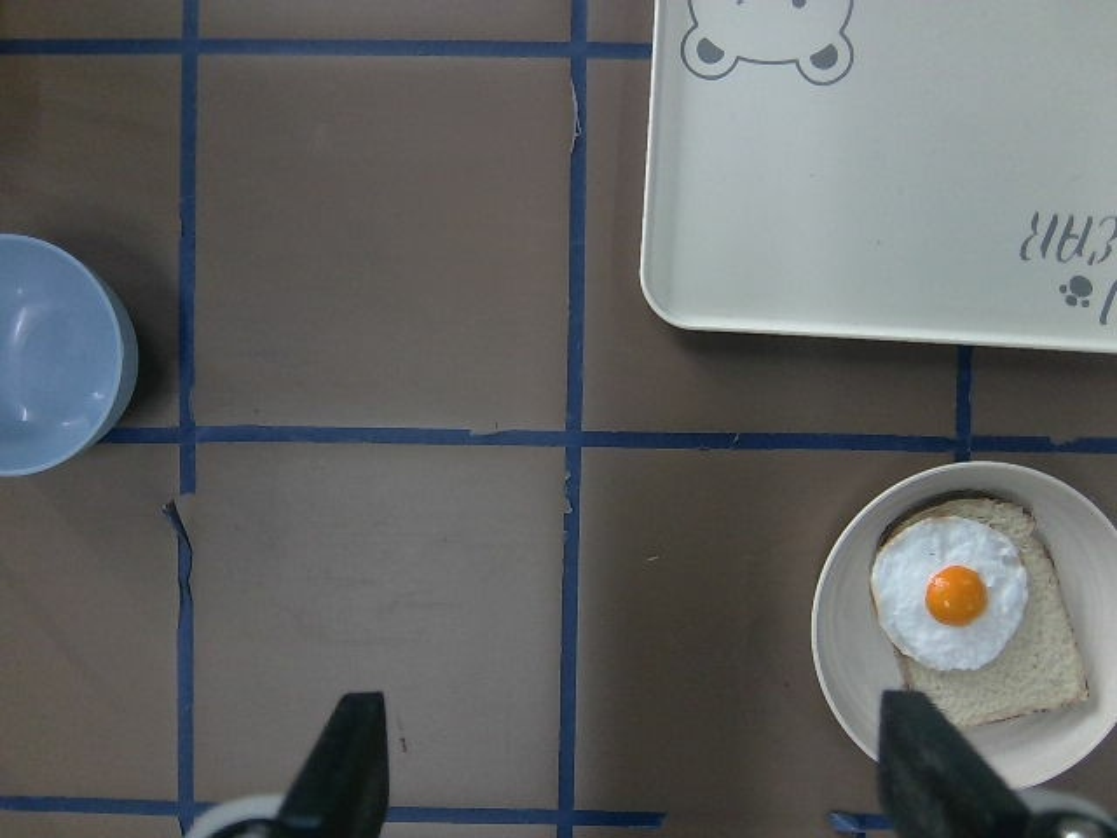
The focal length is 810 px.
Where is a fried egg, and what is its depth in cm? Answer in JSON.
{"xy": [948, 576], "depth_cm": 47.3}
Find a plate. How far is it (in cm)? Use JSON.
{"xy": [1037, 746], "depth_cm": 48.7}
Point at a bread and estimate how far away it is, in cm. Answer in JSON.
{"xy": [1037, 673], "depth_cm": 48.3}
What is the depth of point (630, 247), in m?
0.500
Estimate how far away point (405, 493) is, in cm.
50.5
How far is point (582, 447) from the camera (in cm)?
50.4
